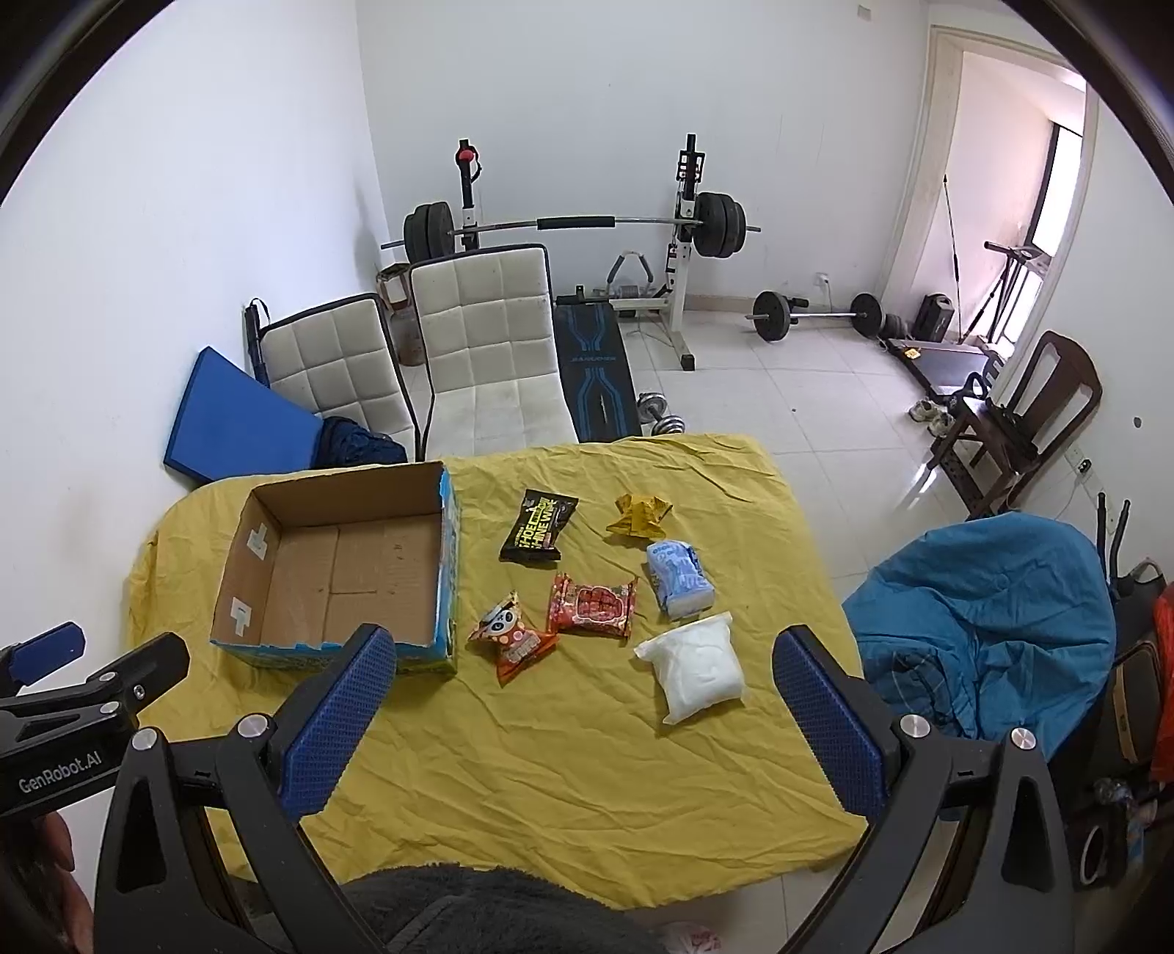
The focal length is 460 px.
> Which side of the image would the empty open cardboard box at x=345, y=573 move toward on its way to the yellow crumpled wrapper, the left or the right?
A) left
B) right
B) right
> Hey, how would you shift the yellow crumpled wrapper at x=640, y=514 so it ends up where the black pouch at x=538, y=527 is? Use the camera's left/right, up/down and forward/back.
A) left by 14.5 cm; down by 1.7 cm; back by 0.4 cm
B) right by 14.5 cm; down by 1.7 cm; back by 0.4 cm
A) left by 14.5 cm; down by 1.7 cm; back by 0.4 cm
> The red packet at x=591, y=604 stays where it is. Does the empty open cardboard box at x=345, y=573 need to be moved left or right to reach it?
A) left
B) right
B) right
> Which way along the image's horizontal axis does the panda snack packet at x=514, y=635 need to go to meet the white bag at x=694, y=665? Choose left or right.
A) right
B) left
A) right
